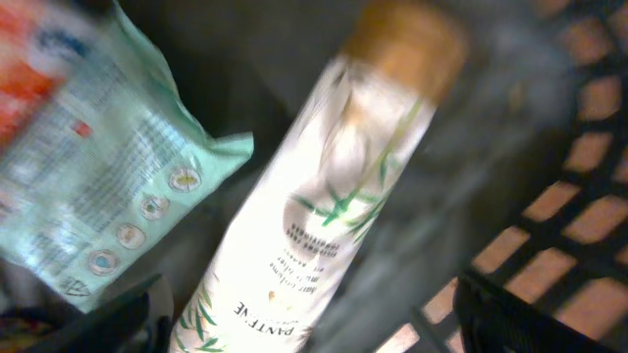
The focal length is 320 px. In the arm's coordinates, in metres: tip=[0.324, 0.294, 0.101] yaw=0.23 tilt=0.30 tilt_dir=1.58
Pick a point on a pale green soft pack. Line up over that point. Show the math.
Pale green soft pack: pixel (109, 186)
Spot straight below the gripper: (303, 217)
Offset right in the picture ≈ -0.086 m
Offset up in the picture ≈ 0.021 m
Picture right, in the arm's axes = (cos(yaw), sin(yaw)) = (cos(0.23), sin(0.23)) = (0.974, 0.228)
Picture up, in the arm's axes = (-sin(yaw), cos(yaw)) = (-0.228, 0.974)
Move = offset right × picture right + offset up × picture up = -0.086 × (0.974, 0.228) + 0.021 × (-0.228, 0.974) = (-0.089, 0.001) m
Target = tip + move = (0.324, 0.294) + (-0.089, 0.001) = (0.235, 0.295) m
Distance to move = √((-0.089)² + 0.001²) = 0.089 m
Lined up to begin with (within 0.02 m)? 0.089 ≥ 0.02, so no
